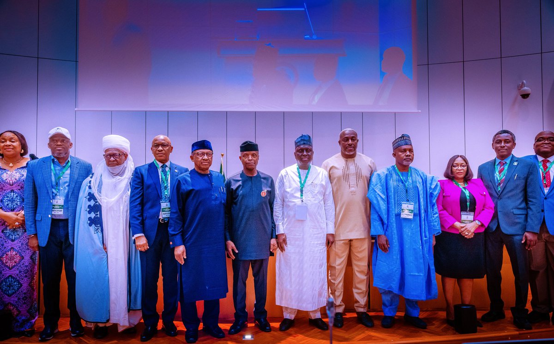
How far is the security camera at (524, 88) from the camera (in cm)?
448.0
